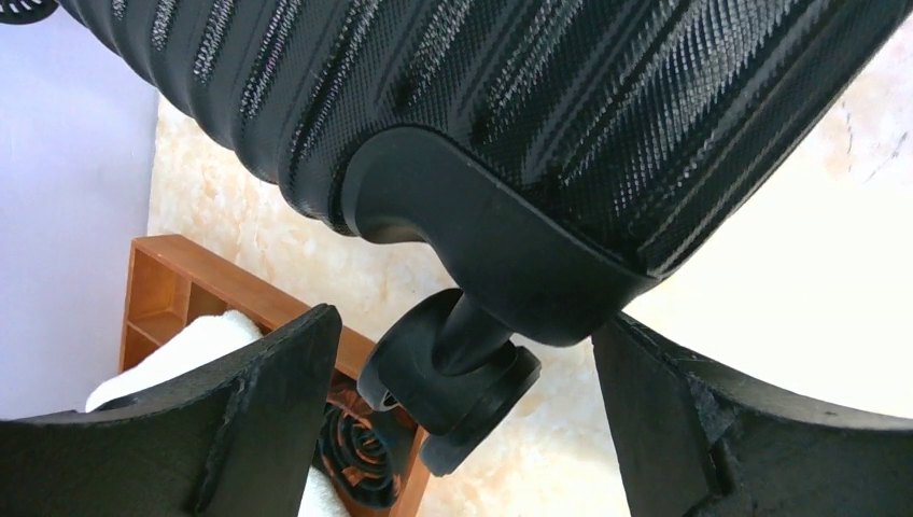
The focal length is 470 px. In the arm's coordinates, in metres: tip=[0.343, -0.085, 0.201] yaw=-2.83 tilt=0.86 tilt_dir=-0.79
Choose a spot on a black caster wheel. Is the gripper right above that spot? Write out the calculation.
Black caster wheel: at (458, 404)
Going straight down, the gripper lands at: (592, 255)
Error right in the image ≈ 0.002 m
Error up in the image ≈ -0.025 m
Image right, in the arm's axes = (cos(yaw), sin(yaw)) = (cos(-2.83), sin(-2.83)) = (-0.952, -0.307)
Image up, in the arm's axes = (-sin(yaw), cos(yaw)) = (0.307, -0.952)
Move = error right × image right + error up × image up = 0.002 × (-0.952, -0.307) + (-0.025) × (0.307, -0.952) = (-0.010, 0.023) m
Goal = tip + move = (0.343, -0.085) + (-0.010, 0.023) = (0.333, -0.062) m
Distance to move = √((-0.010)² + 0.023²) = 0.025 m
Lined up (within 0.02 m)? 0.025 ≥ 0.02, so no
